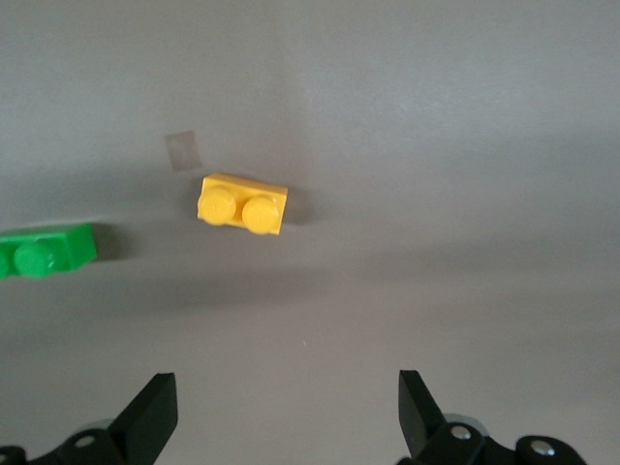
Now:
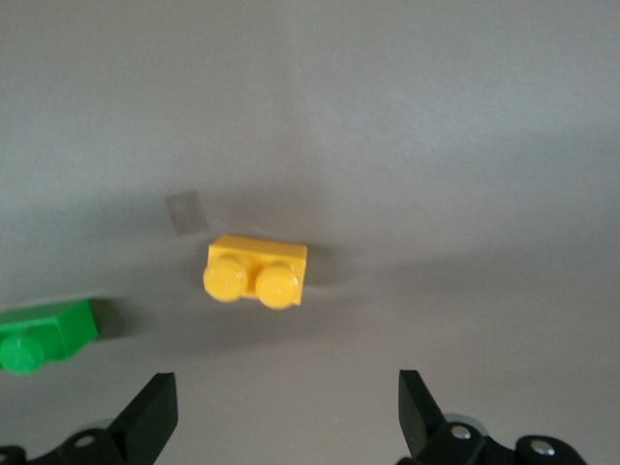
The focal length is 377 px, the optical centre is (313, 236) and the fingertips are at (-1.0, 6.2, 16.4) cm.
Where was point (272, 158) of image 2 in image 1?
[262, 107]
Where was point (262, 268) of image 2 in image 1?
[248, 200]
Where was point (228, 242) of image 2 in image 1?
[219, 177]
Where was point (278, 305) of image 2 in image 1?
[260, 231]
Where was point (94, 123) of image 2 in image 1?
[102, 61]
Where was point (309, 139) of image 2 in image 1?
[295, 93]
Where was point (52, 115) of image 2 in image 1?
[63, 51]
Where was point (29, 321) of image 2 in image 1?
[40, 234]
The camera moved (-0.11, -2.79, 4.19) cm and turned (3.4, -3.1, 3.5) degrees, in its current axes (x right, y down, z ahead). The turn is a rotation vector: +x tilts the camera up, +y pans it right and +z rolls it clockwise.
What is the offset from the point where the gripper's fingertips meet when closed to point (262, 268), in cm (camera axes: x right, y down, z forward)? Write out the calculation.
Match in image 1: (248, 200)
Lens distortion: small
With the camera's turn undone = (248, 200) rotated by (-3.4, 3.1, -3.5) degrees = (268, 226)
Parallax in y = 226 - 268 = -42 px
Pixels from centre = 226 - 236 = -10 px
Depth = (focal length * move down - pixels from centre * move ahead) / parallax = (377 * (-2.79) - (-10) * 4.19) / (-42) = (-1051.83 - (-41.9)) / (-42) = -1009.93 / (-42) = 24.0 cm
Right of the camera = (x - centre x) * depth / focal length = (262 - 313) * 24.0 / 377 = -3.2 cm
Down from the camera = (y - centre y) * depth / focal length = (268 - 236) * 24.0 / 377 = 2.0 cm
From the fingertips = (right, down, depth) - fingertips = (-3.2, 2.0, 24.0) - (-1.0, 6.2, 16.4) = (-2.2, -4.2, 7.6) cm
Between the fingers? no
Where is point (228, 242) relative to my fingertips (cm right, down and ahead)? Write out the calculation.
Match in image 1: (219, 177)
Lens distortion: small
With the camera's turn undone = (219, 177) rotated by (-3.4, 3.1, -3.5) degrees = (238, 205)
Parallax in y = 205 - 242 = -37 px
Pixels from centre = 205 - 236 = -31 px
Depth = (focal length * move down - pixels from centre * move ahead) / parallax = (377 * (-2.79) - (-31) * 4.19) / (-37) = (-1051.83 - (-129.89)) / (-37) = -921.94 / (-37) = 24.9 cm
Right of the camera = (x - centre x) * depth / focal length = (228 - 313) * 24.9 / 377 = -5.6 cm
Down from the camera = (y - centre y) * depth / focal length = (242 - 236) * 24.9 / 377 = 0.4 cm
From the fingertips = (right, down, depth) - fingertips = (-5.6, 0.4, 24.9) - (-1.0, 6.2, 16.4) = (-4.6, -5.8, 8.5) cm
Between the fingers? no
